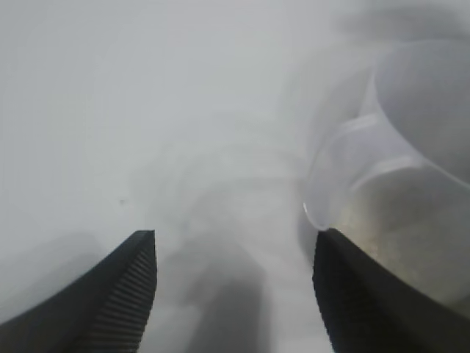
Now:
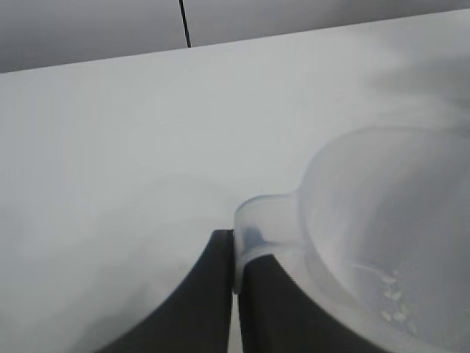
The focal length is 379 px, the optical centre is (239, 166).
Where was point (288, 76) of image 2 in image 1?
[232, 18]
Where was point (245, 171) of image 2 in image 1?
[194, 109]
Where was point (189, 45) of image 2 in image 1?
out of view
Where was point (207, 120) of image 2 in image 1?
[144, 57]
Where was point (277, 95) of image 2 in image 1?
[223, 36]
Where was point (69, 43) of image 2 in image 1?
out of view
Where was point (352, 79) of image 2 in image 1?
[299, 24]
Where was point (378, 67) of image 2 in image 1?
[324, 14]
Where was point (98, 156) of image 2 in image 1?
[5, 92]
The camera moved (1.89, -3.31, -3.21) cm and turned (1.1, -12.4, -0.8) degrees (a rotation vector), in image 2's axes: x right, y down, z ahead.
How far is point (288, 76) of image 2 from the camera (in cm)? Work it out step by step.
In image 1: (232, 18)
Lens distortion: small
Without the rotation = (232, 18) rotated by (-1.1, 12.4, 0.8) degrees = (317, 24)
Disparity in y = 24 - 76 = -52 px
Pixels from centre = 24 - 166 = -142 px
Depth = (focal length * move down - pixels from centre * move ahead) / disparity = (379 * (-3.31) - (-142) * (-3.21)) / (-52) = (-1254.49 - 455.82) / (-52) = -1710.31 / (-52) = 32.9 cm
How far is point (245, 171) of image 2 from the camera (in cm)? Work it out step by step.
In image 1: (194, 109)
Lens distortion: small
Without the rotation = (194, 109) rotated by (-1.1, 12.4, 0.8) degrees = (277, 117)
Disparity in y = 117 - 171 = -54 px
Pixels from centre = 117 - 166 = -49 px
Depth = (focal length * move down - pixels from centre * move ahead) / disparity = (379 * (-3.31) - (-49) * (-3.21)) / (-54) = (-1254.49 - 157.29) / (-54) = -1411.78 / (-54) = 26.1 cm
